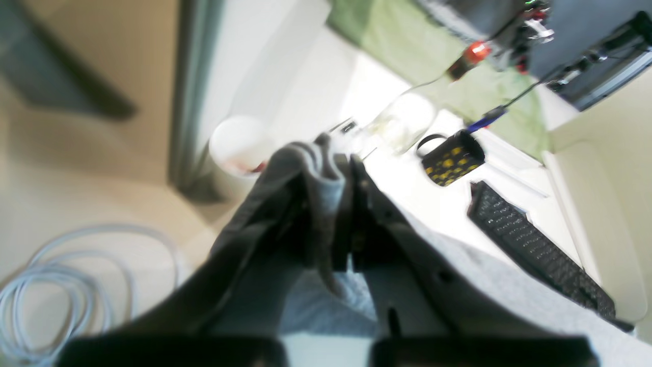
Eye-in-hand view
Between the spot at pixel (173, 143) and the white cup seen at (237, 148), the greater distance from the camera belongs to the white cup seen at (237, 148).
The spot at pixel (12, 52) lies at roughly 35.8cm from the camera.
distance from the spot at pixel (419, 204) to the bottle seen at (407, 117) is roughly 17.1cm
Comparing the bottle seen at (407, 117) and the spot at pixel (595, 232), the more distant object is the spot at pixel (595, 232).
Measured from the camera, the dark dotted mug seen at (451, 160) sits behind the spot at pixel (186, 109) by 29.3cm.
